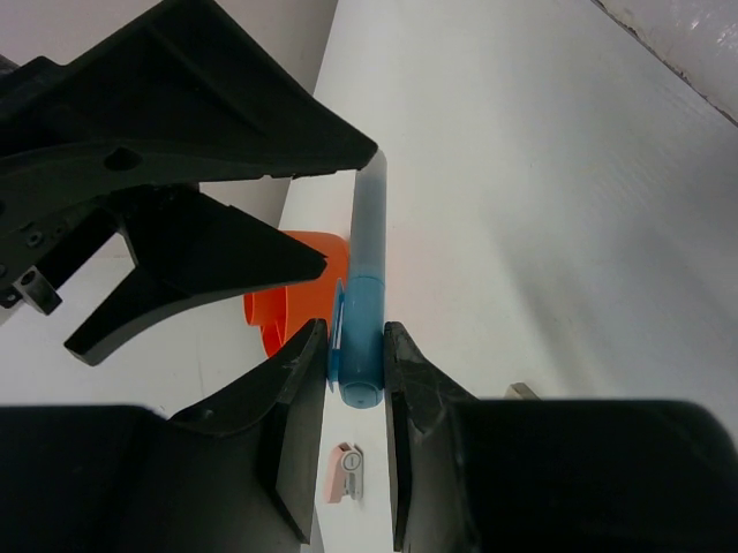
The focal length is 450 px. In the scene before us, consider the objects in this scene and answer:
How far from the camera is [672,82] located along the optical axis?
0.632 ft

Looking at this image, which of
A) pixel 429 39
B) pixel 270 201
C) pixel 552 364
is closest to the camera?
pixel 552 364

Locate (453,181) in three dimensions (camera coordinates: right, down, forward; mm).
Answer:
(62, -77, 342)

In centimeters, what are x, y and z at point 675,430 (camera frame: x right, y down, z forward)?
(2.2, 1.1, 3.3)

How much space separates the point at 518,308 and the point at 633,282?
0.261 feet

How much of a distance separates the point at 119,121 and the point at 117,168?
0.015 m

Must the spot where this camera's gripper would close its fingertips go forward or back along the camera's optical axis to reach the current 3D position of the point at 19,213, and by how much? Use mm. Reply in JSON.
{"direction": "back", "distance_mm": 32}

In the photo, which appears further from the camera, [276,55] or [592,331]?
[276,55]

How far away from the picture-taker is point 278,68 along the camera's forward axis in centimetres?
15.2

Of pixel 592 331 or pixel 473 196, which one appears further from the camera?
pixel 473 196

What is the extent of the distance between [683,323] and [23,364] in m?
0.901

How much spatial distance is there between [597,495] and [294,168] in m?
0.135

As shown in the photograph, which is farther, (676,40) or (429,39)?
(429,39)

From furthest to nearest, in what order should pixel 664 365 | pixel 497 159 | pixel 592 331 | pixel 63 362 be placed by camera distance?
pixel 63 362
pixel 497 159
pixel 592 331
pixel 664 365

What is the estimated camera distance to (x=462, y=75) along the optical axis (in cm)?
32.7

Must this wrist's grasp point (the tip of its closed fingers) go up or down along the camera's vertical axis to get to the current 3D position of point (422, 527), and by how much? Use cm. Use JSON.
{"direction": "down", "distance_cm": 1.7}

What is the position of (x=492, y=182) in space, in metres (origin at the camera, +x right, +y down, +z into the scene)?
(0.081, -0.067, 0.301)

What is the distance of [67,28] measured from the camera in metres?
0.568

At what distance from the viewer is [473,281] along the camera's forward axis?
1.058 feet

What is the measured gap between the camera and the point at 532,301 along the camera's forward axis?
271 mm

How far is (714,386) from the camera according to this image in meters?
0.181

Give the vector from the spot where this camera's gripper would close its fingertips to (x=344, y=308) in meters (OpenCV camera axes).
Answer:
(-0.004, -0.008, 0.004)

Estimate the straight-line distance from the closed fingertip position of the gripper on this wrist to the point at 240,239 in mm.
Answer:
102

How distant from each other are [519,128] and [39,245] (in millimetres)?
254

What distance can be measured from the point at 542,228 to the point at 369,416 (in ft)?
1.011

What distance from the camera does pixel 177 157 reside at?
0.423 ft

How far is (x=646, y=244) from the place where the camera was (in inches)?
8.07
